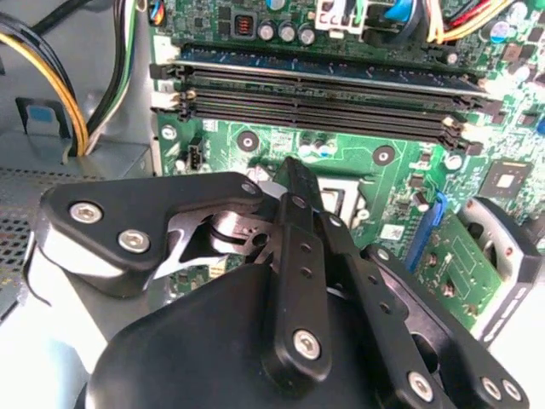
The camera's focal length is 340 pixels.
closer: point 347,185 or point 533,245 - point 533,245
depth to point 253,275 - 8.6cm
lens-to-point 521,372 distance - 24.4cm
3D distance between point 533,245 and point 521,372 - 16.5cm
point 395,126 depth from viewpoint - 17.2cm
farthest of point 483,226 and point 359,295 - point 483,226
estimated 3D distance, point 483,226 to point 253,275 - 12.8cm
